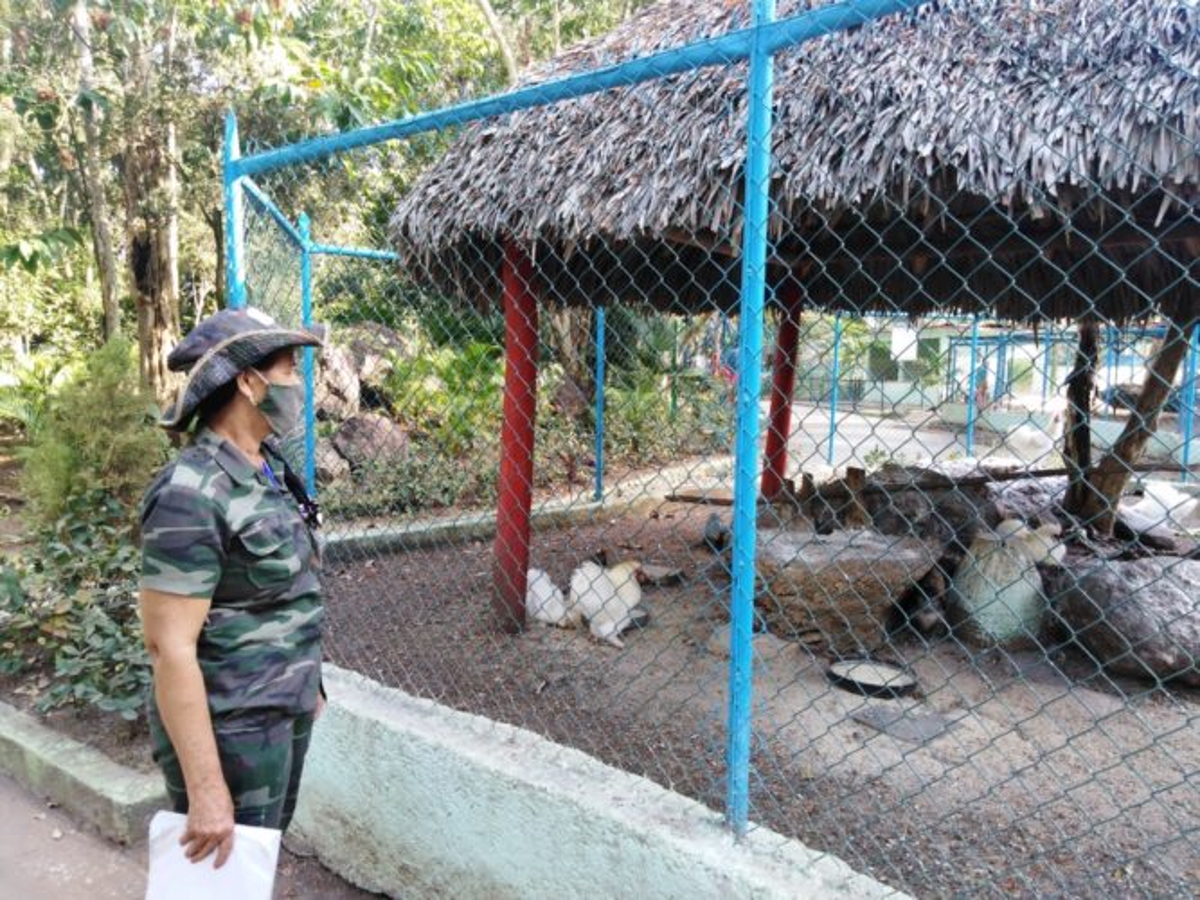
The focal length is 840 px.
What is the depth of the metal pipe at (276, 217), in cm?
363.4
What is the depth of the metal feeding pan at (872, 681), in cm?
351.0
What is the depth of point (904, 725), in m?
3.207
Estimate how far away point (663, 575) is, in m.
4.949
